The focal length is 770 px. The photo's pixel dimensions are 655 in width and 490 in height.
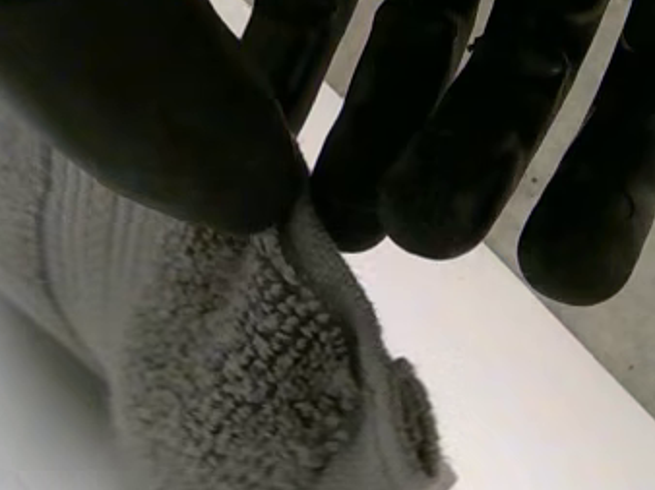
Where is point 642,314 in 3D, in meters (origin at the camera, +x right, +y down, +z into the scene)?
(0.286, 0.064, 0.686)

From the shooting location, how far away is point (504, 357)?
1.991 ft

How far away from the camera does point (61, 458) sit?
29.7 centimetres

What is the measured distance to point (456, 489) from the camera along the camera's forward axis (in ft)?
1.451

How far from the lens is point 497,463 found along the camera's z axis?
0.487 meters

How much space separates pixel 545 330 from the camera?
0.691 meters

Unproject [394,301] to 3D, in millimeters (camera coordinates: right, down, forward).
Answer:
(50, 43, 570)

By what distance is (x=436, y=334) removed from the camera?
57.1 centimetres

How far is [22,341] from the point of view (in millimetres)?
325

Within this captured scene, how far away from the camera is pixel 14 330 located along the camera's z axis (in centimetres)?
32.7

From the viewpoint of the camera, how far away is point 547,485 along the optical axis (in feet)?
1.647

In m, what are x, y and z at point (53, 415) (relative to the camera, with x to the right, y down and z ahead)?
(-0.112, 0.070, 0.308)
